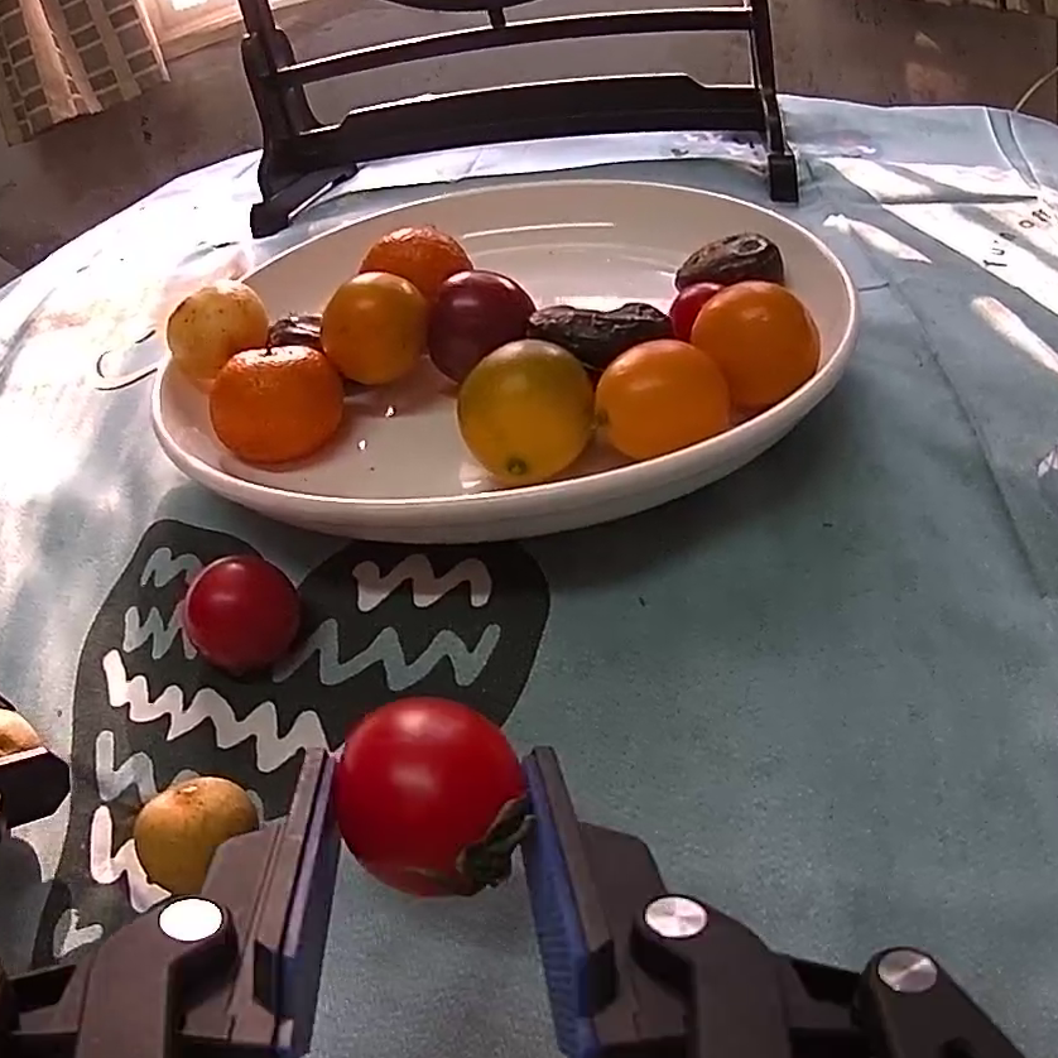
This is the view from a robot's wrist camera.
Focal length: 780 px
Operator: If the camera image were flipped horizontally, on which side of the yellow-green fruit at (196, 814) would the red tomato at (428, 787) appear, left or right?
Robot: left
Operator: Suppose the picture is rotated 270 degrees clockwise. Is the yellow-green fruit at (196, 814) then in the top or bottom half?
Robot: bottom
